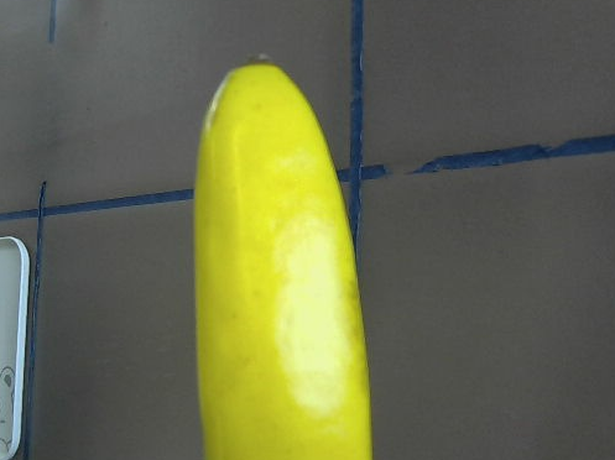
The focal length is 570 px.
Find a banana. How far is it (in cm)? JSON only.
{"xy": [280, 328], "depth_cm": 11.1}
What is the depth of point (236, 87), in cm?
13.4
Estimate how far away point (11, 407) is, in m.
0.674
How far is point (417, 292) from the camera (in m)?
0.397
